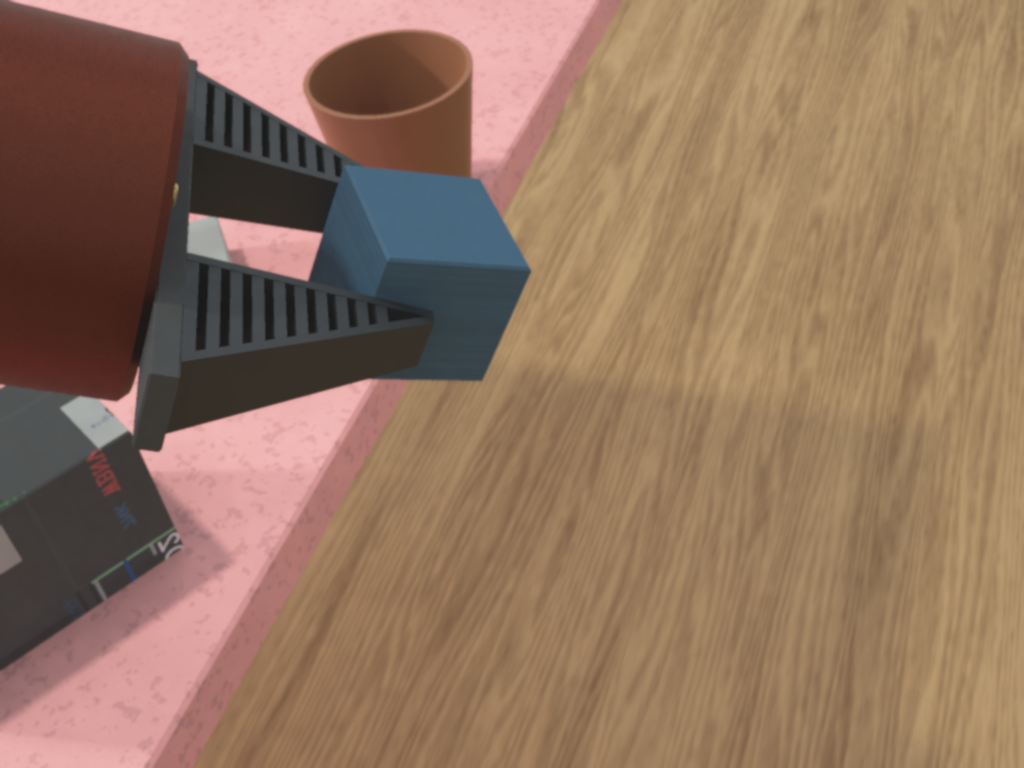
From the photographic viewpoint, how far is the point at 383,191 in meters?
0.31

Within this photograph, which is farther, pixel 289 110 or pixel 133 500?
pixel 289 110

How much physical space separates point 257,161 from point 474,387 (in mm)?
1312

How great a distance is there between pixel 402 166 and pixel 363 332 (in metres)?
0.37

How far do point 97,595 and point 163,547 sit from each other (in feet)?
0.11

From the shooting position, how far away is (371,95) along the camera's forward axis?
68.8cm

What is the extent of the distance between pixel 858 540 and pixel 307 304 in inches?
46.73

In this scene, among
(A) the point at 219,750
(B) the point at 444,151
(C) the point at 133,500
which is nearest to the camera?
(C) the point at 133,500

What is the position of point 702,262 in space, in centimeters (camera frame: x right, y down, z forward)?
(26.3, -16.8, 175.6)

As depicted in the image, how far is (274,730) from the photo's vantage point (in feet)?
4.25

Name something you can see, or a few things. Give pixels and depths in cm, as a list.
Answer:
- block [426, 261]: 29.2 cm

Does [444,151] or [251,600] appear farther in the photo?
[444,151]

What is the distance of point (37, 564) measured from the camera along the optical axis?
49.6 cm

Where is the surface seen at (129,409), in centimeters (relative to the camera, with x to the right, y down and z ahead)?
(-18.5, 1.2, 61.5)

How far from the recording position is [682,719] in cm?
125.0

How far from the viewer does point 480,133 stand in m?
0.76

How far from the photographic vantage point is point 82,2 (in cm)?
94.9

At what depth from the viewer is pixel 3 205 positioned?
248 mm
